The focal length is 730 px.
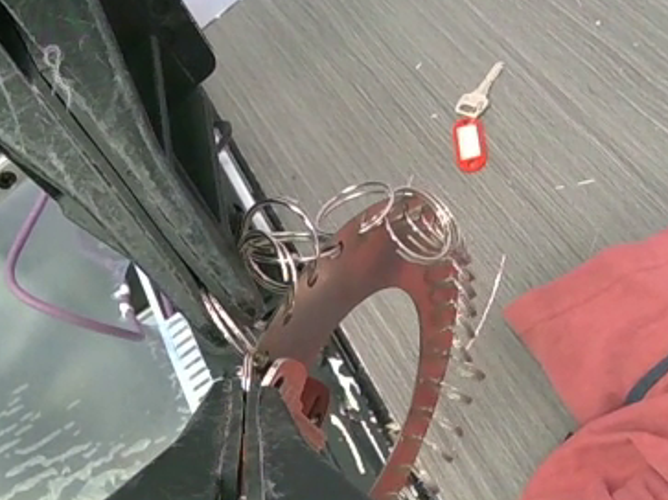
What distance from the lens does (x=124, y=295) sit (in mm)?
641

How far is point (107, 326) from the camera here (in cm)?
62.8

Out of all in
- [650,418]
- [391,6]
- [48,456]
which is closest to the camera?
[650,418]

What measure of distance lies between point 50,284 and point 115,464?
0.213 m

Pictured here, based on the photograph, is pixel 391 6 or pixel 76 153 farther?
pixel 391 6

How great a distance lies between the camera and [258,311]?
153mm

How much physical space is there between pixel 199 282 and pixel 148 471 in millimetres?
65

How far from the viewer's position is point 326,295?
16.6 cm

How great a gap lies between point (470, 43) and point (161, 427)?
0.402 meters

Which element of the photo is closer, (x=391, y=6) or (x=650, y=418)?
(x=650, y=418)

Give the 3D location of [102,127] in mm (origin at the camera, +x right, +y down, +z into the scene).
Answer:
(-47, -25, 143)

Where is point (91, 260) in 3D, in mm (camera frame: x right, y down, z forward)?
(-235, 9, 679)

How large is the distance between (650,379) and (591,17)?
29.9cm

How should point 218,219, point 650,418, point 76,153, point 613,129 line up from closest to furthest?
point 76,153 < point 218,219 < point 650,418 < point 613,129

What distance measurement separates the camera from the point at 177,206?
0.481ft

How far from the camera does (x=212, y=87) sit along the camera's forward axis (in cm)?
72.1

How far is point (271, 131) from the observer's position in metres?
0.664

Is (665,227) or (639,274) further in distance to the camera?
(665,227)

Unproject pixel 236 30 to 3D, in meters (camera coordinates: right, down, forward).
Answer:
(-0.100, -0.221, 0.744)

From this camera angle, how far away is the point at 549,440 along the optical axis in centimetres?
45.7

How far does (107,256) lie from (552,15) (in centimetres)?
43.5

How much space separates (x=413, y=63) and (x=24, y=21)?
52.3 centimetres

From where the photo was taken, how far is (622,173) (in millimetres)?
519
